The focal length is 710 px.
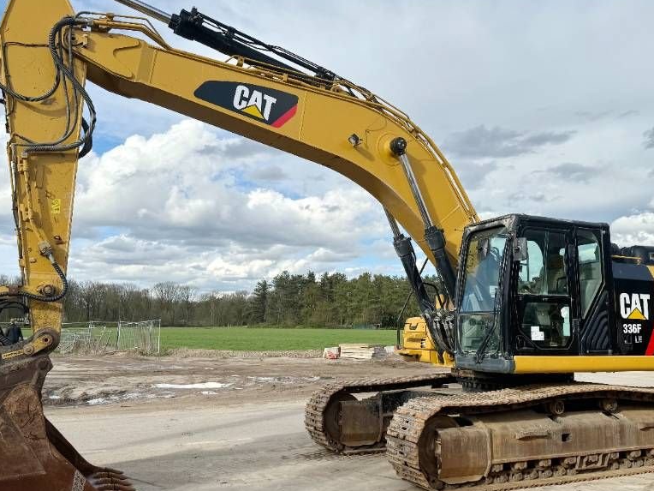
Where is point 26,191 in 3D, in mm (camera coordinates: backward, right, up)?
(-7190, -3033, 544)

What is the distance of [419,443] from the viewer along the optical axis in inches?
279

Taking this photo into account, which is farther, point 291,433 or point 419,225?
point 291,433

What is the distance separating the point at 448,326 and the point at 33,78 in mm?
5540

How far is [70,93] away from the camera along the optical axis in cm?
754

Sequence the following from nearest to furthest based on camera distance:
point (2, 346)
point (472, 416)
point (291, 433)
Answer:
point (2, 346) < point (472, 416) < point (291, 433)

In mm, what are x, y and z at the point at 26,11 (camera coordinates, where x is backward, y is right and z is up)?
(-7497, -3170, 2464)

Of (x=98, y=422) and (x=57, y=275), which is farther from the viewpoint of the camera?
(x=98, y=422)

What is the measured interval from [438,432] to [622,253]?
4.25m

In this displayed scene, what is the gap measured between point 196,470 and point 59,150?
3.98 metres

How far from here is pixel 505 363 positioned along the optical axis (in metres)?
7.70

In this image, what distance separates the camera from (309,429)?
9.49 m

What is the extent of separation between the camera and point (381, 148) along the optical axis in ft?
30.0

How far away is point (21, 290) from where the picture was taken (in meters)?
6.84

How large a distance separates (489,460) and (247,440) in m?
4.33

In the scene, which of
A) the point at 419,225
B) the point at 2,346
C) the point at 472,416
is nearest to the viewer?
the point at 2,346

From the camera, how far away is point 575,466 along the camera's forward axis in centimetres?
809

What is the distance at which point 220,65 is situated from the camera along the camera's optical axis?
8311mm

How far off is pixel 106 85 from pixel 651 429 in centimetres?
772

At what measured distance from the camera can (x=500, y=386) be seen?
342 inches

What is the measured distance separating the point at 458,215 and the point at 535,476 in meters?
3.46

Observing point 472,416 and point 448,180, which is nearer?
point 472,416

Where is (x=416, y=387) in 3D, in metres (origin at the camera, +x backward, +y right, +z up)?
(-10.20, 1.29, -2.05)
